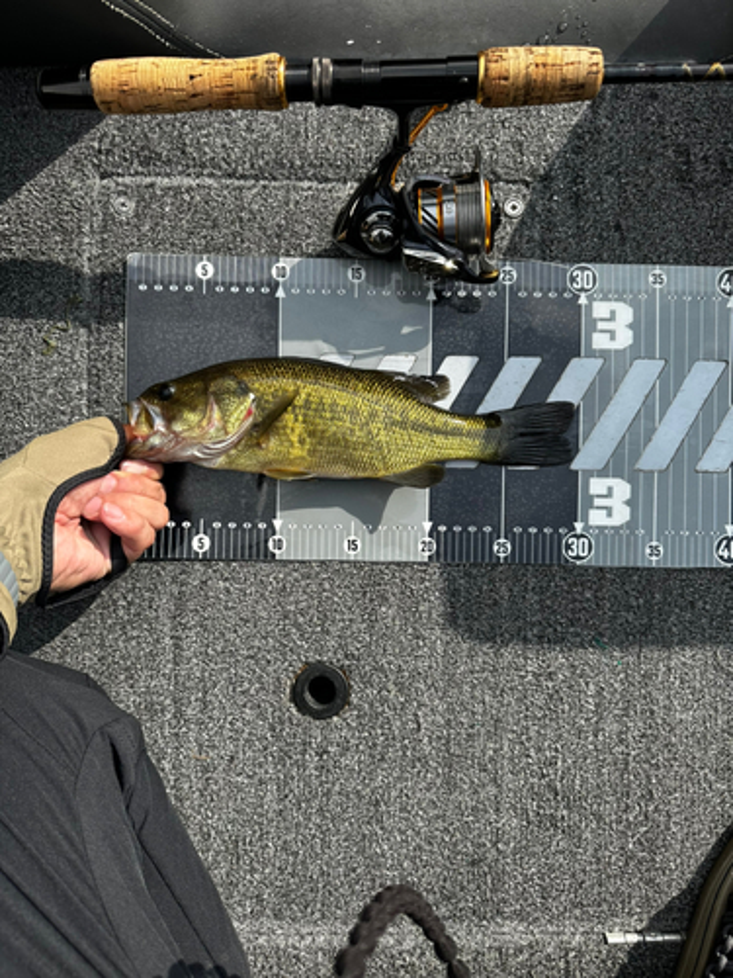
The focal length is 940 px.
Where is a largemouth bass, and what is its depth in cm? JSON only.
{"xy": [331, 425], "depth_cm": 64.3}
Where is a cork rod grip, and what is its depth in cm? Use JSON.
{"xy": [188, 85], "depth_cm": 55.9}
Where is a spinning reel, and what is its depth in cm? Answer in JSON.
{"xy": [423, 216], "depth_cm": 62.9}
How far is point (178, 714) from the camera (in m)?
0.693
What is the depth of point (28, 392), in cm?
69.6
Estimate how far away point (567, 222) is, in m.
0.702
